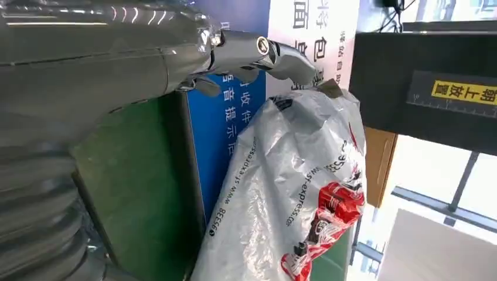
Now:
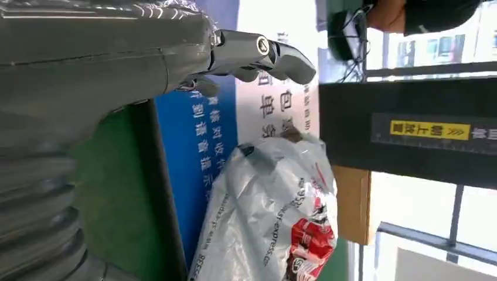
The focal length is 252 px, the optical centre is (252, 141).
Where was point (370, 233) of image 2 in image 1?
[383, 196]
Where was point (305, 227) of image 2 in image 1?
[334, 191]
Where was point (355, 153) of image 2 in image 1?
[385, 114]
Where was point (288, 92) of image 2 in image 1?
[323, 39]
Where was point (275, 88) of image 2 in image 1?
[309, 33]
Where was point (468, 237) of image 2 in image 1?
[470, 204]
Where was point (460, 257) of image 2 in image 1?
[457, 221]
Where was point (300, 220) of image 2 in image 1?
[330, 183]
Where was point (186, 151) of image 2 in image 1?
[210, 100]
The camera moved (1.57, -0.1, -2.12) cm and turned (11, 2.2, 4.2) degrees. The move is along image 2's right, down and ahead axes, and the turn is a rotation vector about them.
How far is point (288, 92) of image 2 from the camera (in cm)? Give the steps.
Match in image 1: (323, 39)
Lens distortion: small
Without the rotation = (323, 39) rotated by (-11, -2.2, -4.2) degrees = (304, 88)
Disparity in x = 304 − 288 = 16 px
Pixels from centre = 304 − 252 = 52 px
Depth = (focal length × move right − pixels from centre × move ahead) ÷ disparity = (252 × 1.57 − 52 × (-2.12)) ÷ 16 = (395.64 − (-110.24)) ÷ 16 = 505.88 ÷ 16 = 31.6 cm
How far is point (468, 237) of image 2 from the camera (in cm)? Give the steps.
Match in image 1: (470, 204)
Lens distortion: small
Without the rotation = (470, 204) rotated by (-11, -2.2, -4.2) degrees = (472, 239)
Disparity in x = 472 − 468 = 4 px, too small to triangulate
Estimated depth ≈ 187.7 cm
